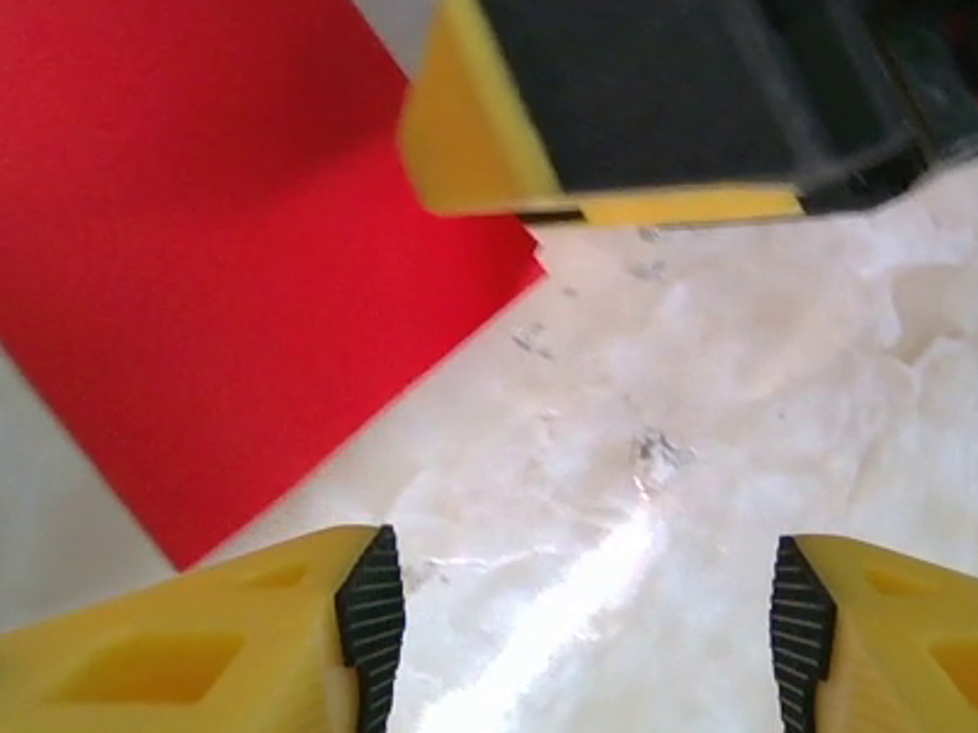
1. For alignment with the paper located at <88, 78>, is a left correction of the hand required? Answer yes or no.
Yes
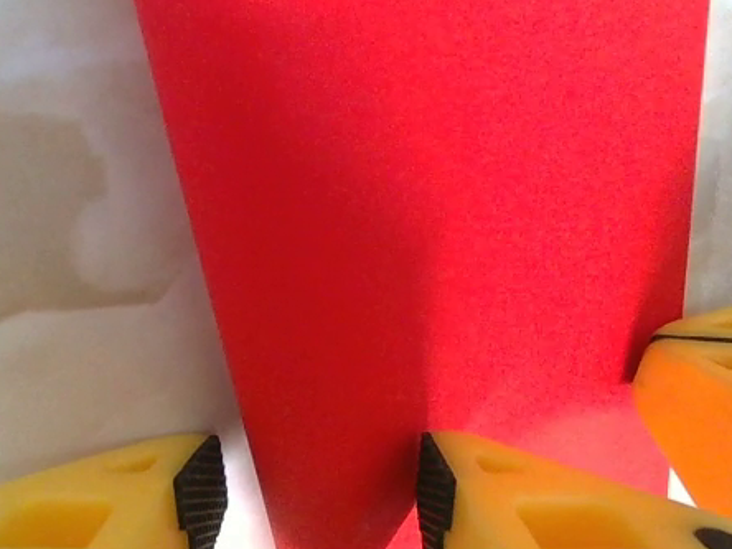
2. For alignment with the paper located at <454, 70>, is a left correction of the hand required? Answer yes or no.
No
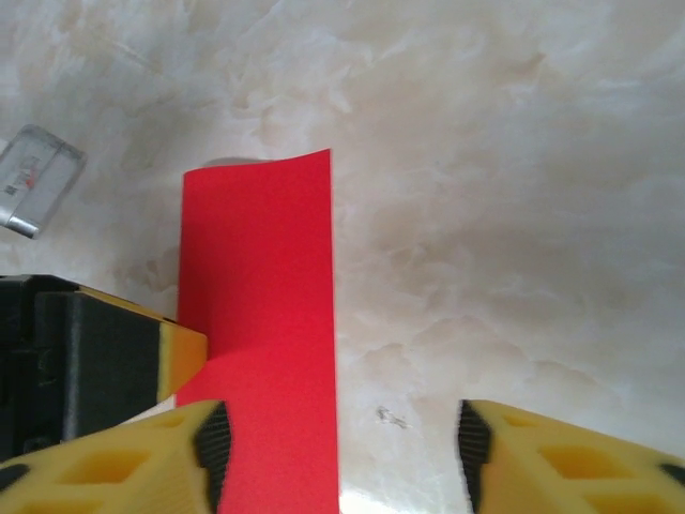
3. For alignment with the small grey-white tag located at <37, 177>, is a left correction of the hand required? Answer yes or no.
Yes
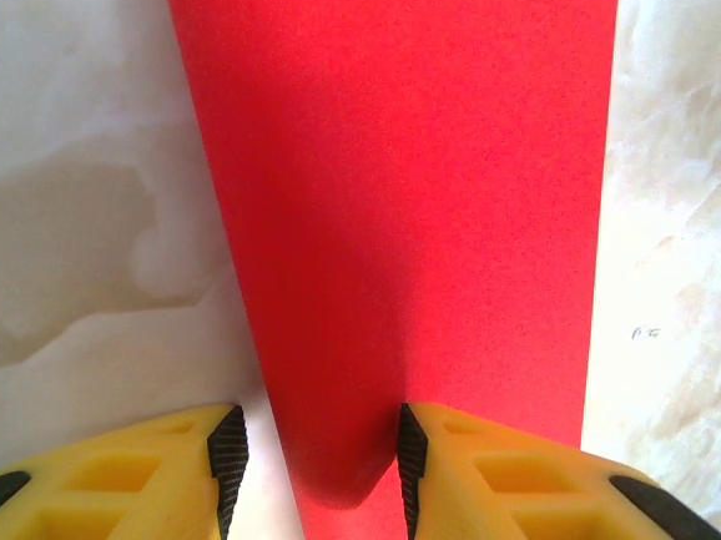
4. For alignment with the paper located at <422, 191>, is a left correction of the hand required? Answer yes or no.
No
